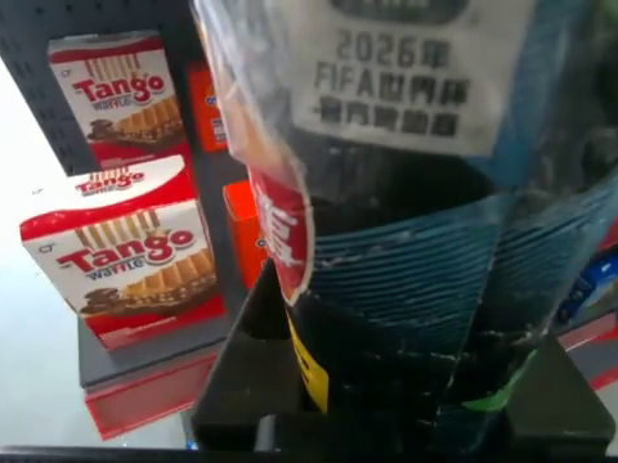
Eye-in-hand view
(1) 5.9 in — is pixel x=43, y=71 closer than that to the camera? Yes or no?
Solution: No
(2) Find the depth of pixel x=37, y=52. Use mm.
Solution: 360
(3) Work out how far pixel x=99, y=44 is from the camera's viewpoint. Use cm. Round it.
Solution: 36
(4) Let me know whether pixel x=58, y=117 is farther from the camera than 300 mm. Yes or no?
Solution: Yes
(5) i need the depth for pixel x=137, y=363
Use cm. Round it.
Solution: 30
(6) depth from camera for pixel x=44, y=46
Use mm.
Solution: 359
